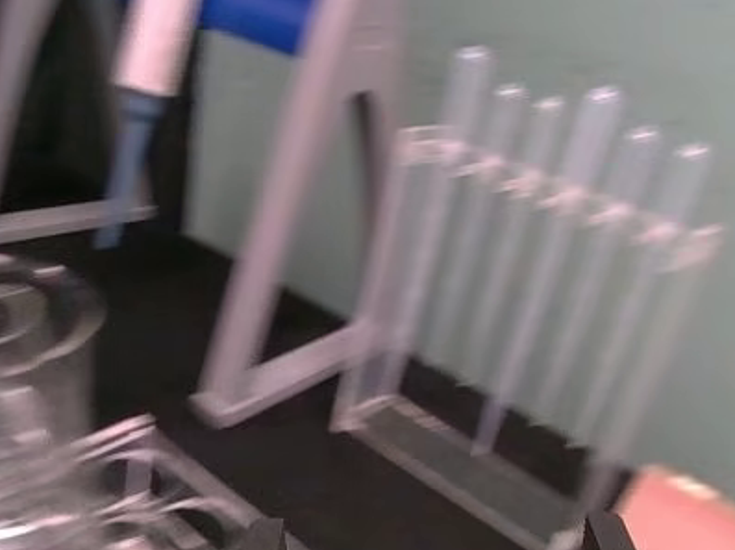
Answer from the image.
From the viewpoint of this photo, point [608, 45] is 68.7 cm away.
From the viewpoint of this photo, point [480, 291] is 81.6 cm away.
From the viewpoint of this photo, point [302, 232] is 96.5 cm away.
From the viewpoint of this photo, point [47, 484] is 27.6 cm away.
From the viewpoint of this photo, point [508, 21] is 74.4 cm away.
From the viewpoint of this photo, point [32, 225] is 60.6 cm away.
